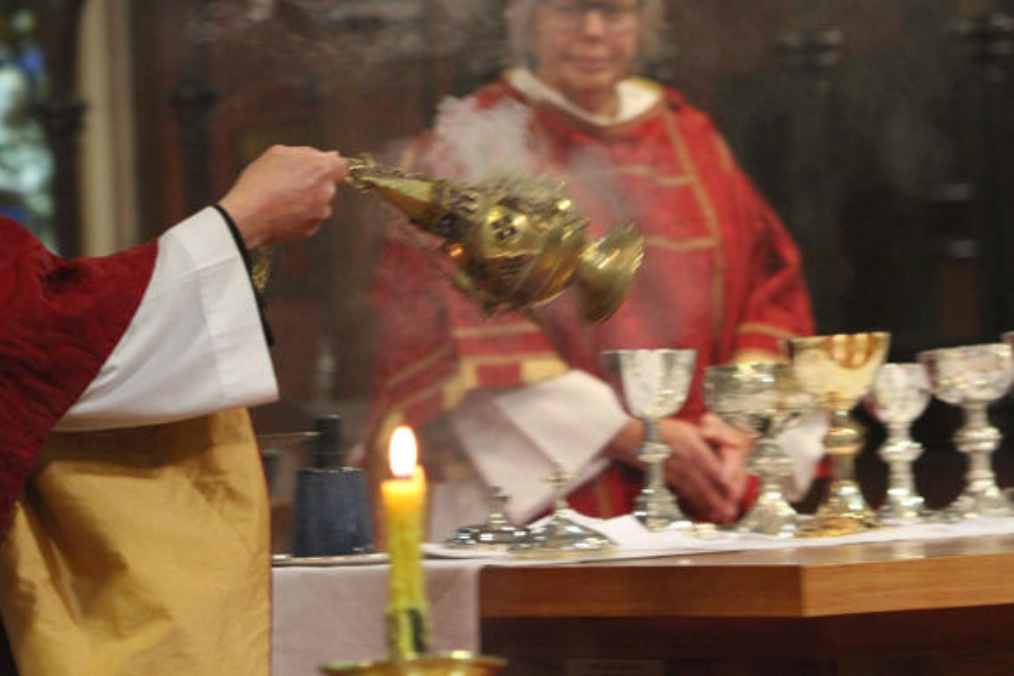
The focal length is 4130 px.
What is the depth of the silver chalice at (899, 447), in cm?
568.7
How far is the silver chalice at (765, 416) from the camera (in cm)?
532.8
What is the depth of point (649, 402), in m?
5.43
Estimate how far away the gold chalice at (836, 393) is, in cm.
530.5
